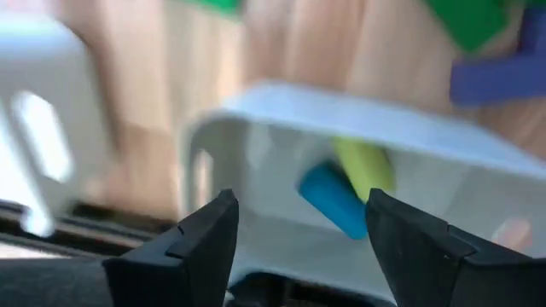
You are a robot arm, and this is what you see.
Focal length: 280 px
### To find the yellow-green block at pixel x=365, y=164 in a copy of this photo flipped top-to-bottom, should you look on the right or left?
(1) left (2) right
2

### Were the yellow-green block at pixel x=365, y=164 exchanged with an item placed at the very middle of the picture, in which direction, right or left, would the item be carried?
(1) left (2) right
2

